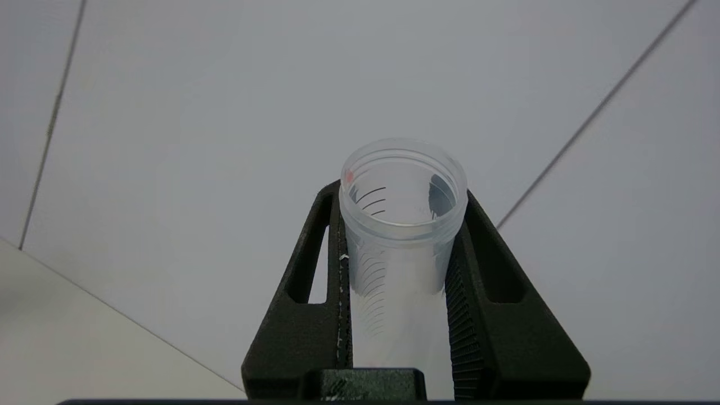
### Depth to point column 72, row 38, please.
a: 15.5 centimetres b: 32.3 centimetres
b

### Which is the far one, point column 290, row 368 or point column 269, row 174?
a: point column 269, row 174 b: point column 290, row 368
a

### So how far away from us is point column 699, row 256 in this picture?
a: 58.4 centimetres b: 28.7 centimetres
b

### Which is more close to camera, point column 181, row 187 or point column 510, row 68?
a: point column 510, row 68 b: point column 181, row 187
a

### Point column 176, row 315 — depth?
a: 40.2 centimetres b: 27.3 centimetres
a

